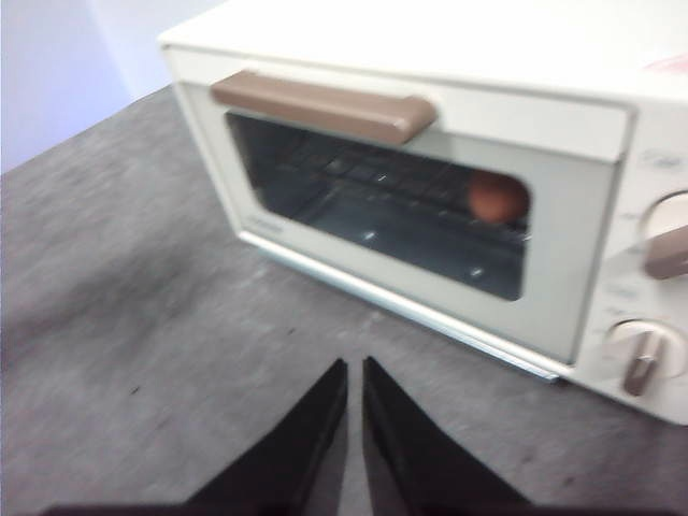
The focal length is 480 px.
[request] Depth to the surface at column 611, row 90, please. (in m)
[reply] 0.176 m.
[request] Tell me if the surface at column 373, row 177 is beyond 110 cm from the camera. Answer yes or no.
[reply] No.
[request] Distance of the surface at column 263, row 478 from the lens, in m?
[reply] 0.071 m.
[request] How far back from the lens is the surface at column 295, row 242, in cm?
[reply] 40.0 cm.
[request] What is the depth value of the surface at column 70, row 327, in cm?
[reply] 42.8 cm.
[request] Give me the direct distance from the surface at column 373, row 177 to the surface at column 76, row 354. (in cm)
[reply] 29.8 cm.
